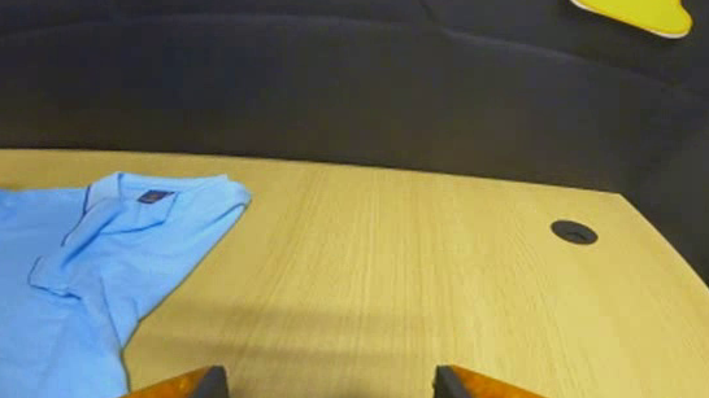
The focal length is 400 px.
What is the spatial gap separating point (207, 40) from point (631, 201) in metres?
0.68

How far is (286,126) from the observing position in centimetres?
51.0

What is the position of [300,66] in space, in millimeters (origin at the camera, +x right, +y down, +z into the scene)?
(-61, -180, 440)

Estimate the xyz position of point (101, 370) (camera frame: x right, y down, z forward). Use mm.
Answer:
(-166, 125, 193)

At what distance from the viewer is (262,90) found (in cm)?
46.8

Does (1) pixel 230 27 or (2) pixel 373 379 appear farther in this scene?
(1) pixel 230 27

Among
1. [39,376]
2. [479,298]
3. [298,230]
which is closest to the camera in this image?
[39,376]

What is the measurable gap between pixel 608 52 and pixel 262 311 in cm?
49.6

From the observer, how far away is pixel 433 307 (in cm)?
29.4

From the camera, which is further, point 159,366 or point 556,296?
point 556,296

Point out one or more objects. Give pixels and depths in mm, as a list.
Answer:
- bench (408, 280): 325 mm

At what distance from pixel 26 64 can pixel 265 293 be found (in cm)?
57.4

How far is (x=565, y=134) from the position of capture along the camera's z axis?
0.47 m

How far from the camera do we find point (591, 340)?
0.26 meters

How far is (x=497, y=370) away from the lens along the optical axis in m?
0.23

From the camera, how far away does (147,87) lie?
0.46 m

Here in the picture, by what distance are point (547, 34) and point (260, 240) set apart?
0.41m

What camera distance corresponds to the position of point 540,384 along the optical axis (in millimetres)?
218
